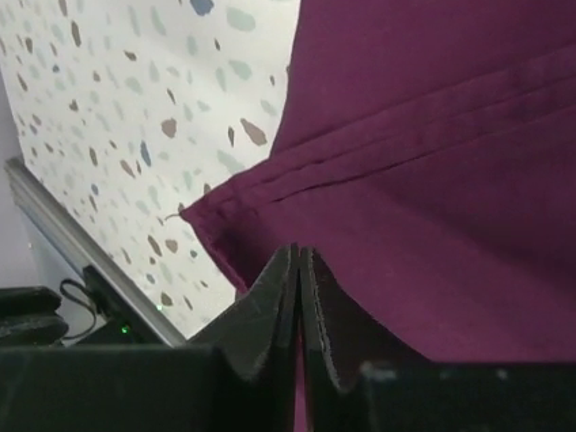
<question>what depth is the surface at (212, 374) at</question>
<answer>around 1.4 in</answer>
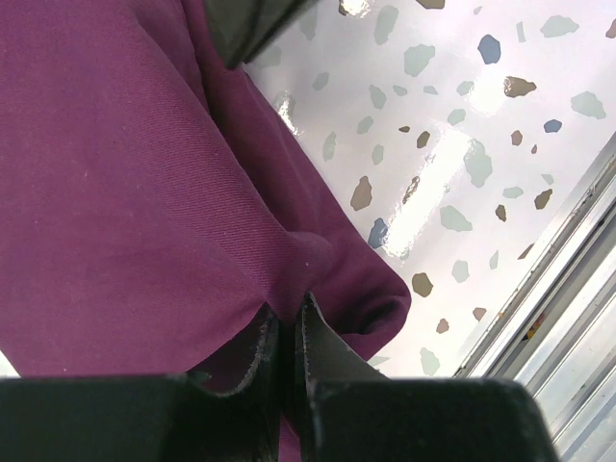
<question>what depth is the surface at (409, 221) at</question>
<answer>around 9.0 in</answer>
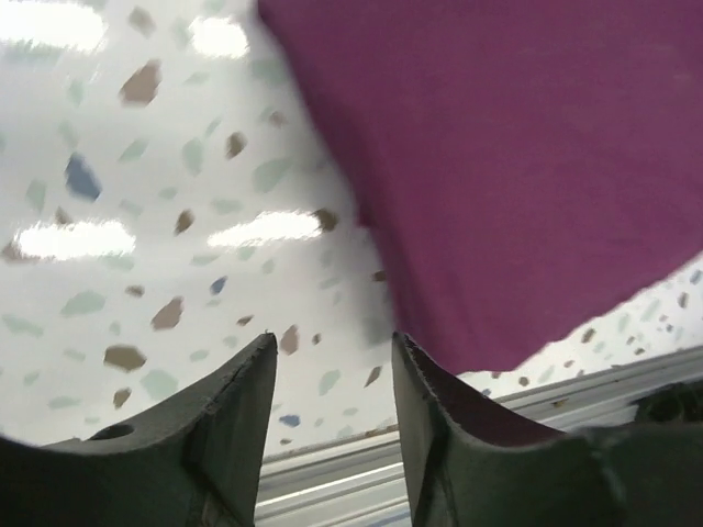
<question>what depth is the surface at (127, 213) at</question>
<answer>around 8.4 in</answer>
